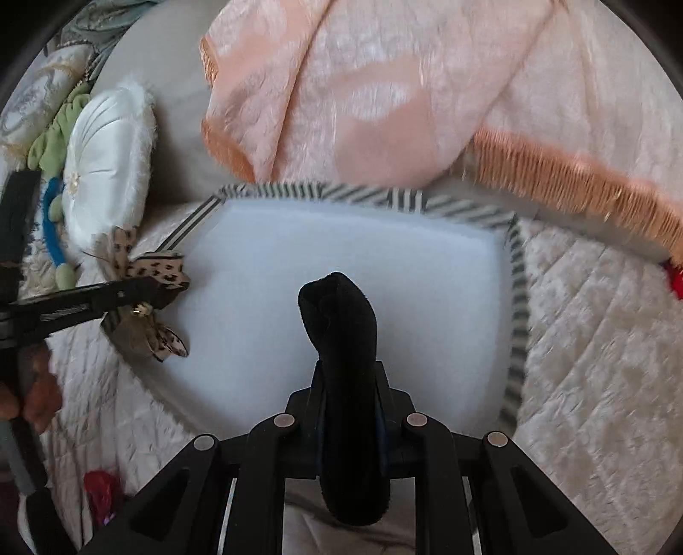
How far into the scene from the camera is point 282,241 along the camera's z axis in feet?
0.794

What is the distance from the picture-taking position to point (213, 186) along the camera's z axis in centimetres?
39.2

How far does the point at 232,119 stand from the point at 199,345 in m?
0.254

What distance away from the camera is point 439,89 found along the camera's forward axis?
0.483 ft

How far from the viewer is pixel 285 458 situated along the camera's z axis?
0.205 ft

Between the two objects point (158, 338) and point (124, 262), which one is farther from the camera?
point (158, 338)

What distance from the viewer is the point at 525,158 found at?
0.162 metres

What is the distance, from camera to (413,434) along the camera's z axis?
2.67 inches

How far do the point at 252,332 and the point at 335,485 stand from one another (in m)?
0.137

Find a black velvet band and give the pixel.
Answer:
[341,333]

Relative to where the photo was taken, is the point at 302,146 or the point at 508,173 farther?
the point at 302,146

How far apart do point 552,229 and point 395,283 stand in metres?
0.196

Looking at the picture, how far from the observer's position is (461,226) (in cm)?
20.2

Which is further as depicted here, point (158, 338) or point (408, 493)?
point (158, 338)

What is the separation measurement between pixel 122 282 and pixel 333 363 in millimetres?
167

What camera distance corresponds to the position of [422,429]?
6.9 cm

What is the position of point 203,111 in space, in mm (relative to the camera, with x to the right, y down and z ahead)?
(-213, -291, 278)

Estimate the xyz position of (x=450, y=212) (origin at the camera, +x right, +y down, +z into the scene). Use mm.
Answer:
(90, -76, 199)
